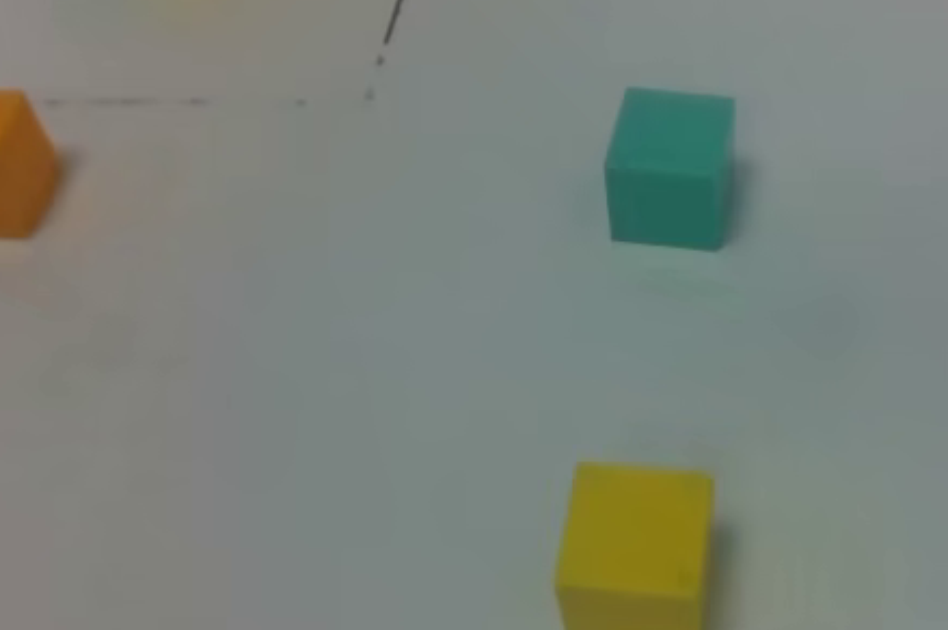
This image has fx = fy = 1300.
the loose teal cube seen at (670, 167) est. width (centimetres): 4.0
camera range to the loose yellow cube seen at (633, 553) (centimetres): 32.0
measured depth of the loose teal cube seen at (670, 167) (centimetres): 40.6
